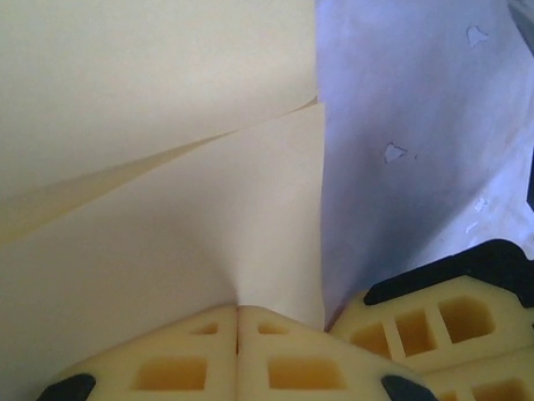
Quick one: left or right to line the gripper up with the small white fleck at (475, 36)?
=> Right.
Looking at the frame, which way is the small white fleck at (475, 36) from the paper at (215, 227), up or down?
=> Up.
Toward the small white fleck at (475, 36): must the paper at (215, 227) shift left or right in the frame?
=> Right.
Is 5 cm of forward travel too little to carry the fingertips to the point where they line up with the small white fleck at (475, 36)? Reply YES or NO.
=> YES.
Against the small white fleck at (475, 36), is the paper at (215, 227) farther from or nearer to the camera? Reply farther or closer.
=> Closer.
